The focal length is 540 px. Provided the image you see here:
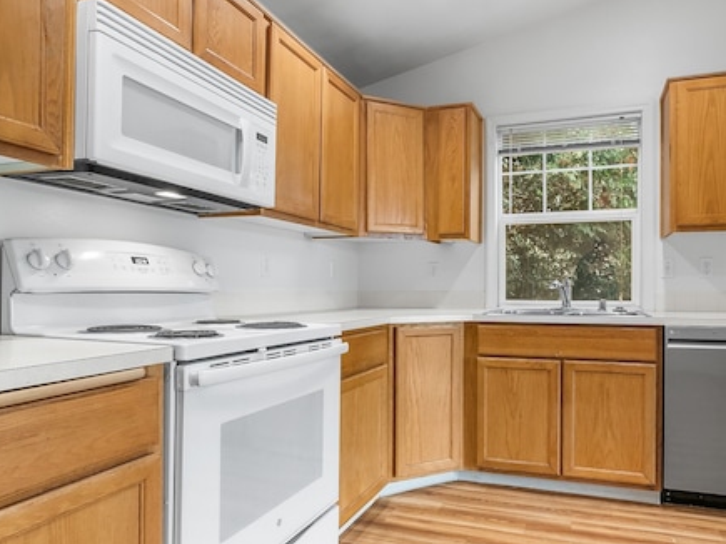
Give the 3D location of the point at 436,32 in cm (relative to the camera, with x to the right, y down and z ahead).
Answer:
(45, -143, 327)

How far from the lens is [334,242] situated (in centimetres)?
345

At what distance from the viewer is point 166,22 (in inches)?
71.2

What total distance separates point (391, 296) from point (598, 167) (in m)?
1.56

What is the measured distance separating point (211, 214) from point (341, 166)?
2.66 feet

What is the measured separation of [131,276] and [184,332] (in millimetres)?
478

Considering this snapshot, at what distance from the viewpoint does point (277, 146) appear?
233cm

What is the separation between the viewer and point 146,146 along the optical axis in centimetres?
166

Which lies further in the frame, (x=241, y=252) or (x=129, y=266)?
(x=241, y=252)

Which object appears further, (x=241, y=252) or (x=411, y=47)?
(x=411, y=47)

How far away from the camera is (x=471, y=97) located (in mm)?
3550

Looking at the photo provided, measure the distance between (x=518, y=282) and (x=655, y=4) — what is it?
1833mm

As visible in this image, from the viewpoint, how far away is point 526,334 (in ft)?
8.97

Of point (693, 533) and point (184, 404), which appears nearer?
point (184, 404)

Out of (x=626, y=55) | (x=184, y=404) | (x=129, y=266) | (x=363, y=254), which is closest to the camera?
(x=184, y=404)

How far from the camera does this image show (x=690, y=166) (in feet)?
8.78

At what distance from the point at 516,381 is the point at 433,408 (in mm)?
456

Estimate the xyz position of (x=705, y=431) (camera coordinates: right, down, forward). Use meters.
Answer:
(1.60, 0.74, 2.37)

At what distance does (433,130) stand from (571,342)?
1498mm

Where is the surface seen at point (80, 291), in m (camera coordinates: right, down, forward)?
(-0.87, 0.06, 1.79)

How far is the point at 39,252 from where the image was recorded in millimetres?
1699

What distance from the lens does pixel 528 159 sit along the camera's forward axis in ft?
11.4

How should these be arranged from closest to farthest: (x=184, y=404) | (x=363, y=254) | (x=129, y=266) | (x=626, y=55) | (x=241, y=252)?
1. (x=184, y=404)
2. (x=129, y=266)
3. (x=241, y=252)
4. (x=626, y=55)
5. (x=363, y=254)
